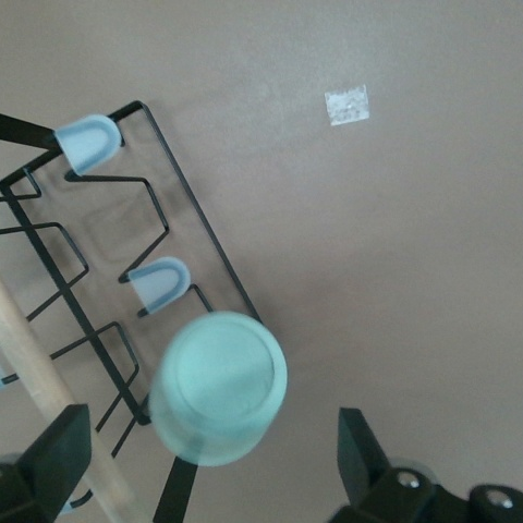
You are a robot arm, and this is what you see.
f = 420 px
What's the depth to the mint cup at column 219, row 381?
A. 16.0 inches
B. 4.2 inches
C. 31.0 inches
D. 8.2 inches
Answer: D
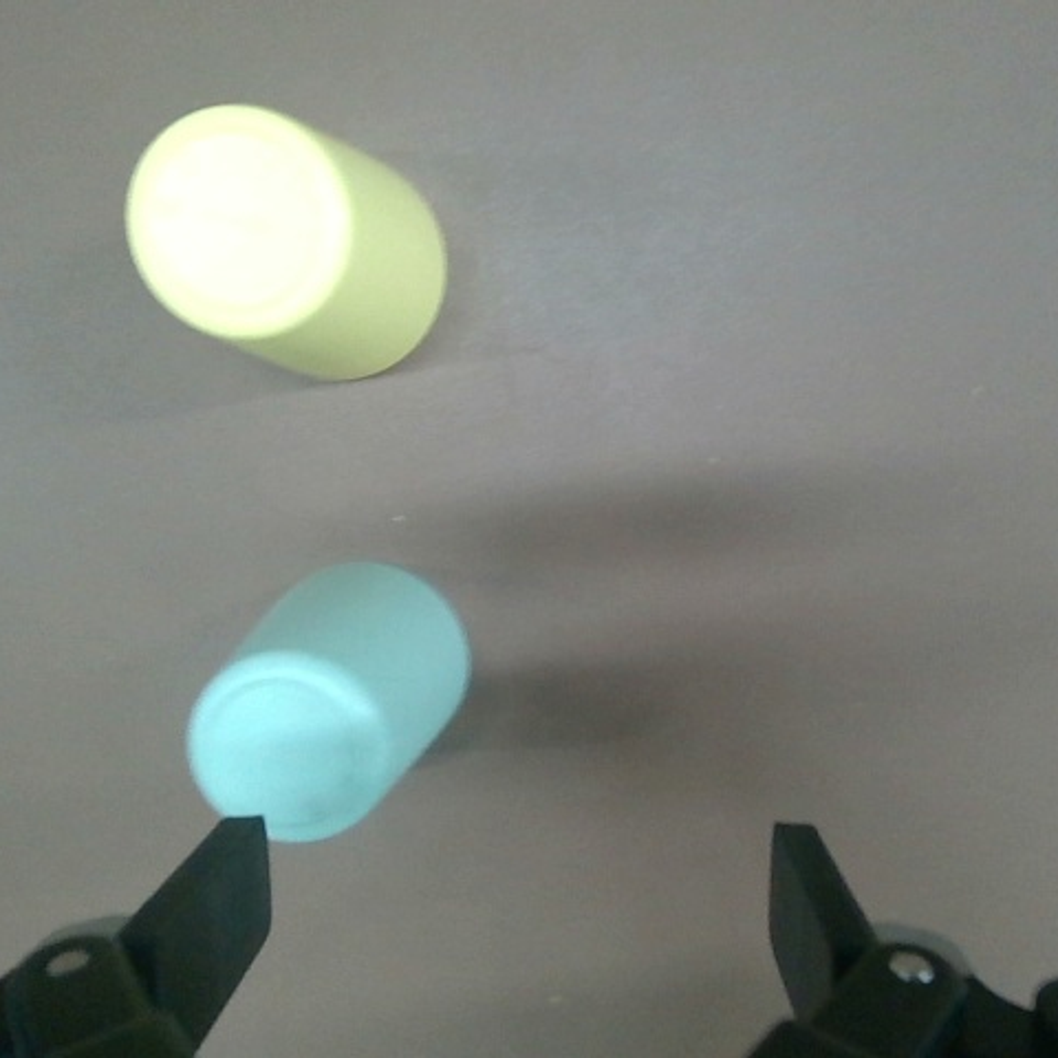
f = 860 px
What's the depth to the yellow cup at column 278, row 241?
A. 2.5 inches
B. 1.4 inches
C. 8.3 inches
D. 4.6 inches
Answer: C
